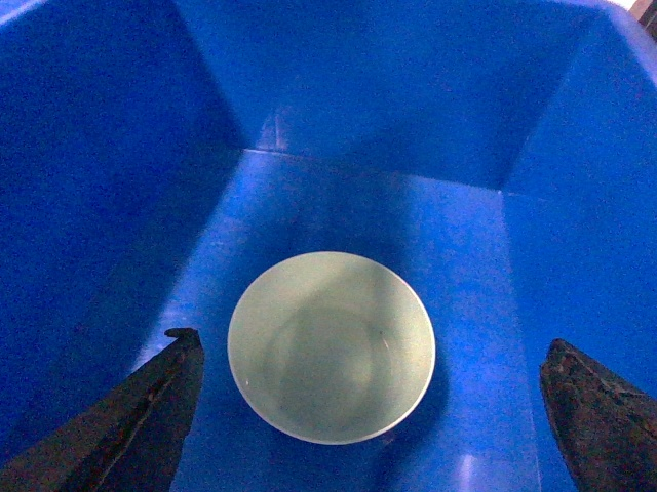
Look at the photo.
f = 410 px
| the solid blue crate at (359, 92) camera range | 35cm |
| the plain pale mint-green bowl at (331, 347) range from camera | 28cm |
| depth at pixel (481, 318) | 31cm |
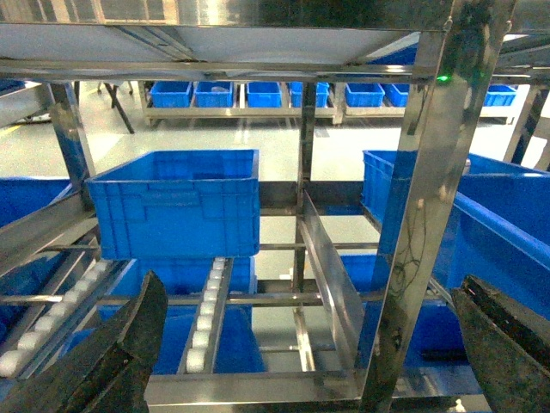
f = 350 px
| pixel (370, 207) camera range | 101cm |
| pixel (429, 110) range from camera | 23cm |
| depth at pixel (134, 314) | 8cm |
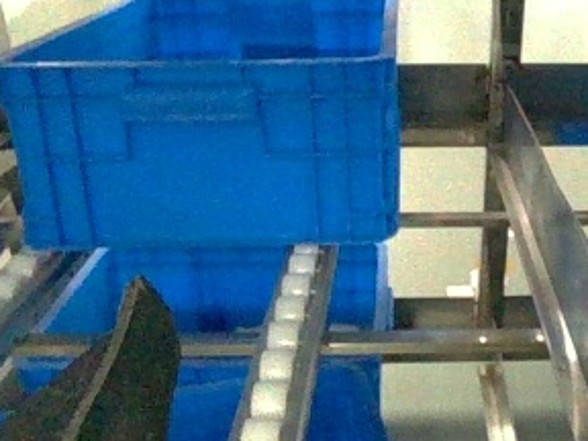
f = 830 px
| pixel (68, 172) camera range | 71cm |
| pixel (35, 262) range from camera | 74cm |
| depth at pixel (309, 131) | 67cm |
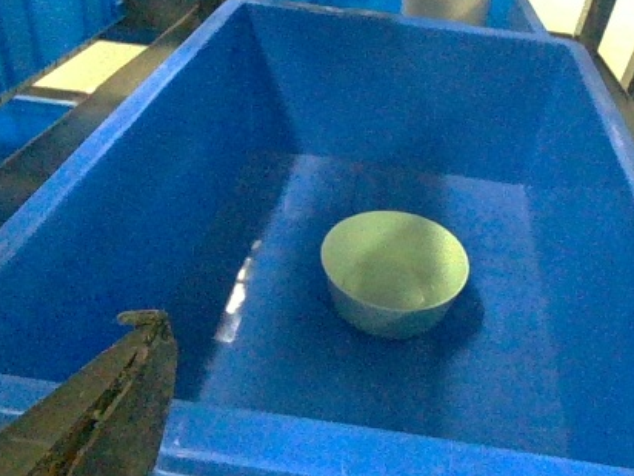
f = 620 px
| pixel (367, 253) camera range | 55cm |
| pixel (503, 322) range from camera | 51cm |
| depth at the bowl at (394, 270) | 55cm |
